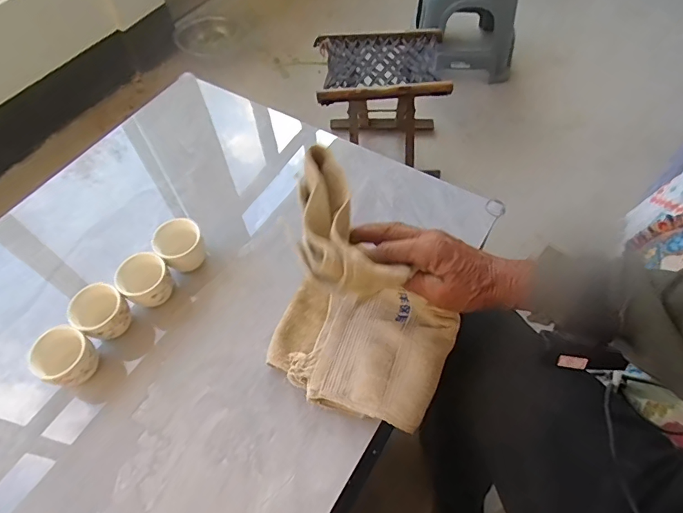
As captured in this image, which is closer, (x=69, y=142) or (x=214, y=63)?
(x=69, y=142)

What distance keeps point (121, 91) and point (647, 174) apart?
5.767 feet

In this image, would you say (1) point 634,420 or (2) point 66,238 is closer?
(1) point 634,420

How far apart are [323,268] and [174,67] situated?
1.567 m

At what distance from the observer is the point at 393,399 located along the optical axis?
442mm

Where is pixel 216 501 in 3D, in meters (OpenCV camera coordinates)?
(-0.121, 0.236, 0.430)

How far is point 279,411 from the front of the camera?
47.4 cm

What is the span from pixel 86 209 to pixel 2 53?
1046mm

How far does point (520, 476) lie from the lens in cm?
48.6

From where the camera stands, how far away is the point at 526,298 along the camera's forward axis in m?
0.390

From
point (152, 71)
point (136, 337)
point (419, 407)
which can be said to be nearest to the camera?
point (419, 407)

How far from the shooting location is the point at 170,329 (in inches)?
21.23

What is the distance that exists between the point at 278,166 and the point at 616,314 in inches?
18.70

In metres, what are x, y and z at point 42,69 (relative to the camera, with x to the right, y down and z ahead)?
(-0.939, -0.589, 1.404)

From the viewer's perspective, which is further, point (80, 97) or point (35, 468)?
point (80, 97)

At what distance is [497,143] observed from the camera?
1.513 meters

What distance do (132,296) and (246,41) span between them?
1449 millimetres

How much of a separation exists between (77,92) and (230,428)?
148.6 centimetres

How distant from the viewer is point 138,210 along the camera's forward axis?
642 millimetres

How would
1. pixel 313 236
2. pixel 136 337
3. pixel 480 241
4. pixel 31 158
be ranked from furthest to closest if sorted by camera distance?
pixel 31 158 > pixel 480 241 > pixel 136 337 > pixel 313 236

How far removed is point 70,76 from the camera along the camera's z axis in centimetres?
147.3

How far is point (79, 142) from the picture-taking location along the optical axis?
4.855ft

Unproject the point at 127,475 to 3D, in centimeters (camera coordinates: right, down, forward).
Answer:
(-21.4, 22.0, 44.8)
